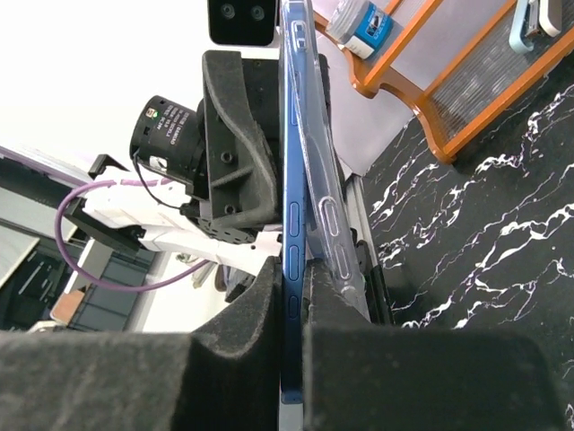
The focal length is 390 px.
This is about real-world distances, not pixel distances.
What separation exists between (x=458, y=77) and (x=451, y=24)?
3.69 inches

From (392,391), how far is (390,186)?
642 mm

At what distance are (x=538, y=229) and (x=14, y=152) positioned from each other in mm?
865

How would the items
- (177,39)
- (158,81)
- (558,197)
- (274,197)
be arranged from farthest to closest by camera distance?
(158,81) > (177,39) > (558,197) > (274,197)

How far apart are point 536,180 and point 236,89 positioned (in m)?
0.34

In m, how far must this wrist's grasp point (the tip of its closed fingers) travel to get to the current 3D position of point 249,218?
0.05

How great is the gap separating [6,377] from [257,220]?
0.486 feet

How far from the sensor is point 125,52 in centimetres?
67.0

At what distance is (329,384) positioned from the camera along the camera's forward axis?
31 mm

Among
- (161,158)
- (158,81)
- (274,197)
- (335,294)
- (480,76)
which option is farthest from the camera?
(158,81)

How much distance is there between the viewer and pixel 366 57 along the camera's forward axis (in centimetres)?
52.9

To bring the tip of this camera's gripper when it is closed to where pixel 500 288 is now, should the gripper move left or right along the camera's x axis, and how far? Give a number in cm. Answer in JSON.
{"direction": "right", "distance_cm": 20.7}

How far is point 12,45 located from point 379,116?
0.63m

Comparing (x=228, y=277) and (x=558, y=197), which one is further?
(x=228, y=277)

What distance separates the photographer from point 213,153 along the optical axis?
0.22m

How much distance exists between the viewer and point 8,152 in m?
0.77

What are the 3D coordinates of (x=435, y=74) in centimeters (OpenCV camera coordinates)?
(25.5, -24.1, 64.8)

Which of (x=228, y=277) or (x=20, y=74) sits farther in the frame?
(x=228, y=277)

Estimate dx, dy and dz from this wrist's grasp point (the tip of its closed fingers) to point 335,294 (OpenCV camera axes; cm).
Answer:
(0.9, 0.1, -4.8)

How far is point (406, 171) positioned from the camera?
2.027 feet

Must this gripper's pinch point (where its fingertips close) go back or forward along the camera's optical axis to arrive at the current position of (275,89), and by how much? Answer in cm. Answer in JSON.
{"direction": "forward", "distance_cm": 8.6}

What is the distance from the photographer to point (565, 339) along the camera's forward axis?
290 mm

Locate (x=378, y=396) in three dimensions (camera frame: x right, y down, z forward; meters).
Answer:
(0.007, 0.014, 0.030)

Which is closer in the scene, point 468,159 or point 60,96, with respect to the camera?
point 468,159

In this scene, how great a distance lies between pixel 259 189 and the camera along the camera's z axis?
173mm

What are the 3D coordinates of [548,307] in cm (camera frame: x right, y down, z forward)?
(22.5, 7.9, 31.4)

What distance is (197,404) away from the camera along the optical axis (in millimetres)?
40
